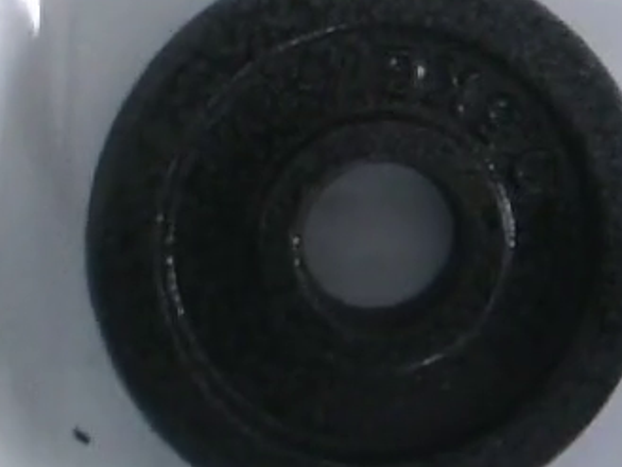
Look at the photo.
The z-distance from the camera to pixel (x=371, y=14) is 5 inches.
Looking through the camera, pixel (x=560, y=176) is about 6 inches away.
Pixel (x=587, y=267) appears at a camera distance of 6 inches.
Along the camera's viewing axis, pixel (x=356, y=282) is 6 inches out.
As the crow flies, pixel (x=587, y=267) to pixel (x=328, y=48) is 2 inches.
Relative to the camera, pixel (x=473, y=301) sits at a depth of 6 inches.
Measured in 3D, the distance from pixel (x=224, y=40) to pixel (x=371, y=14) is 1 inch.
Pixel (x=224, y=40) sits 5 inches from the camera.
